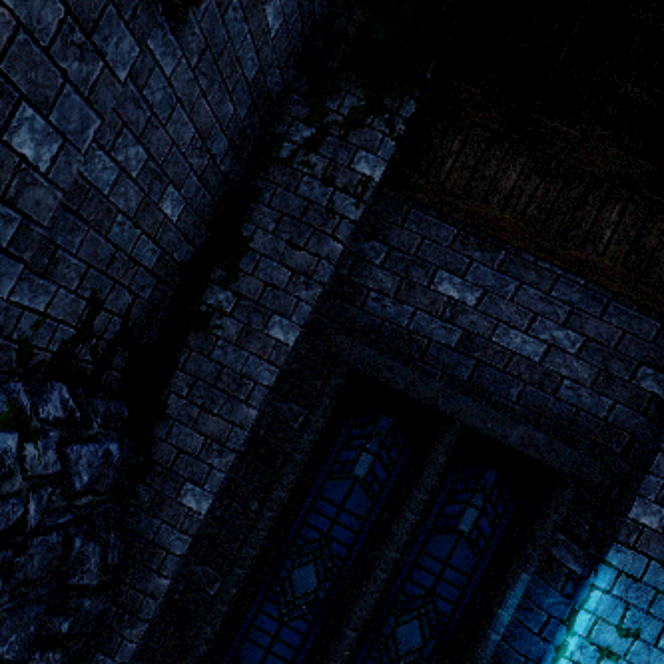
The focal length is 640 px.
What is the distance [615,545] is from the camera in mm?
4599

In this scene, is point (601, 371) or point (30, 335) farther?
point (601, 371)

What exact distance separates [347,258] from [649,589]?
11.2 feet

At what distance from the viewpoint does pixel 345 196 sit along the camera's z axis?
5228 mm

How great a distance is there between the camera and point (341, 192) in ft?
17.2

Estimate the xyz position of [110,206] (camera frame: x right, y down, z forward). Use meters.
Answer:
(-1.32, -0.73, 3.90)

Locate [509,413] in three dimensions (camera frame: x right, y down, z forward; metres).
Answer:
(1.42, 0.68, 5.09)

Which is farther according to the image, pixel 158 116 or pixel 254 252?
pixel 254 252

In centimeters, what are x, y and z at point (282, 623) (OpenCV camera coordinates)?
(-43, 252, 525)

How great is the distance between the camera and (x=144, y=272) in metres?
4.65

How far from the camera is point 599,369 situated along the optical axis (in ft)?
16.7

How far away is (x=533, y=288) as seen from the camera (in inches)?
207

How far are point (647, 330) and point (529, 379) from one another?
1.00 m

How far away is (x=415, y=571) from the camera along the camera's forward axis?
5250 millimetres

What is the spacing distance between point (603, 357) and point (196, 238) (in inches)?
133

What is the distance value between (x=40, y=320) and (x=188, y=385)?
1.53m

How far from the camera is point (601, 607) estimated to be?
449 cm

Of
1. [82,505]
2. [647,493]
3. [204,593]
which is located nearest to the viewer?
[82,505]

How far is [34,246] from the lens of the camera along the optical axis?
292 centimetres

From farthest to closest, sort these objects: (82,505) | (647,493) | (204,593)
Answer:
(204,593)
(647,493)
(82,505)

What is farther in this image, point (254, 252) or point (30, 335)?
point (254, 252)

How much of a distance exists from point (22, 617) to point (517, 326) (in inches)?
165

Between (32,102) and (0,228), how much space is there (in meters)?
0.52
